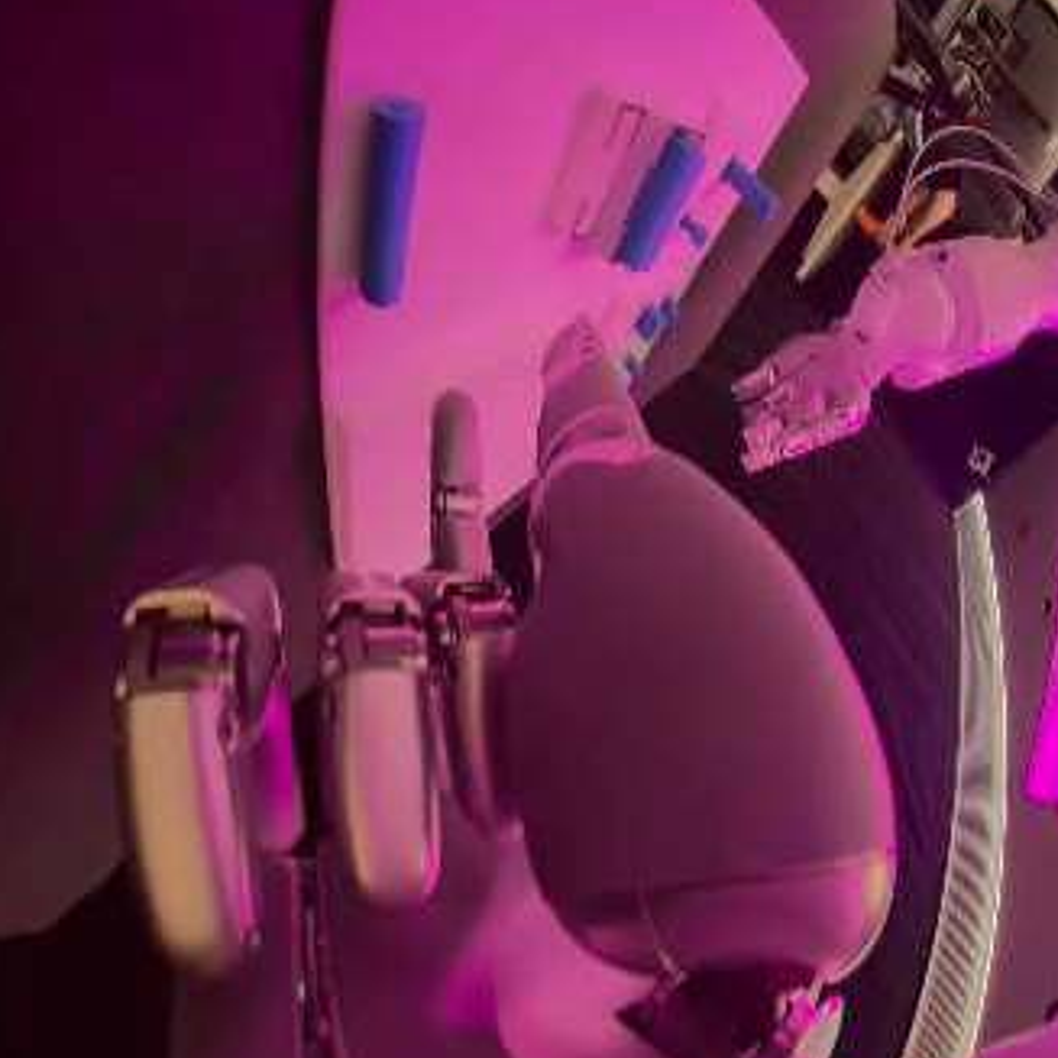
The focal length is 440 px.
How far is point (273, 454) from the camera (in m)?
0.151
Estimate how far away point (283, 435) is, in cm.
15.0
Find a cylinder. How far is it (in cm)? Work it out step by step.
Location: (393, 198)
Edges: (375, 305), (398, 99)
Size in pixels = √((398 - 375)² + (305 - 99)²) = 207 px
Actual size ≈ 4.8 cm
Distance from the camera = focal length × actual size / size in pixels = 440 × 4.8 / 207 = 10.2 cm
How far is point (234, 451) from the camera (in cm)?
13.3
